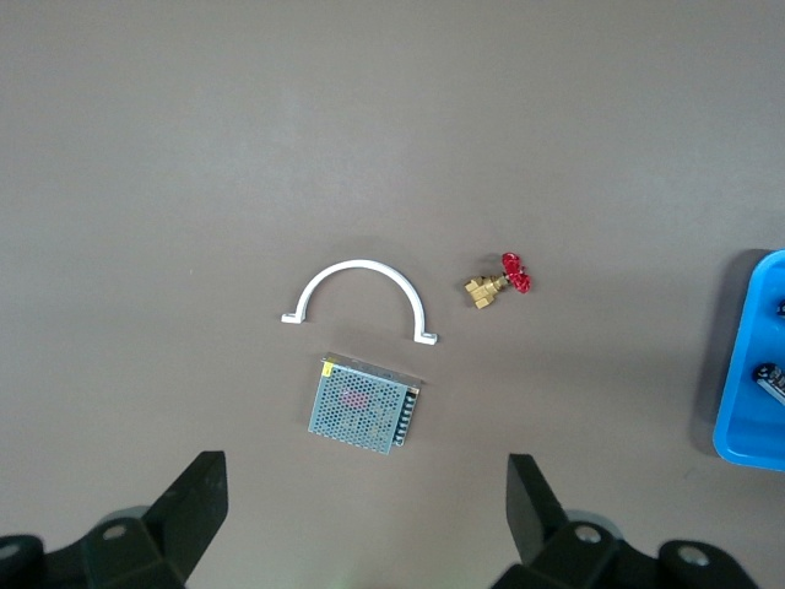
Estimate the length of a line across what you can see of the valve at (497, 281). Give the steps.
Physical size ≈ 7.0 cm
Endpoints: (471, 295), (524, 268)
Apparent size = √((524 − 471)² + (295 − 268)²) = 59 px
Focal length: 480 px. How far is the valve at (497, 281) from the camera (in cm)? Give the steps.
Depth = focal length × physical size / apparent size = 480 × 7.0 / 59 = 56.9 cm
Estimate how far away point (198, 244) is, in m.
0.63
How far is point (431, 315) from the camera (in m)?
0.61
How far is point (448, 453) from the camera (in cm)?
64.0
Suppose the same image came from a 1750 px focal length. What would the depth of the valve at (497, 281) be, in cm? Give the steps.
Depth = focal length × physical size / apparent size = 1750 × 7.0 / 59 = 207.6 cm
